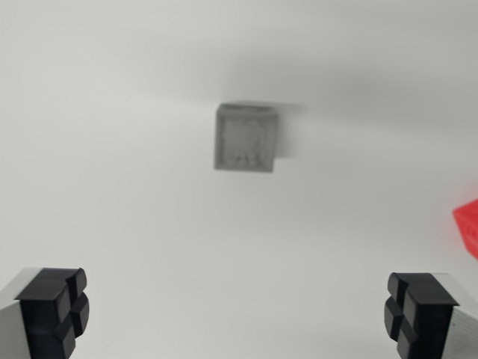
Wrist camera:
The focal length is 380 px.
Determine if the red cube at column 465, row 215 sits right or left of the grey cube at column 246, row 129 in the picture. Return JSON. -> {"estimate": "right"}
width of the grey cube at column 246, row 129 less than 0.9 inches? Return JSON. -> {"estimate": false}
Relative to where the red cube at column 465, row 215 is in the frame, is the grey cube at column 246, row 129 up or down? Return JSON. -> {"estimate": "up"}
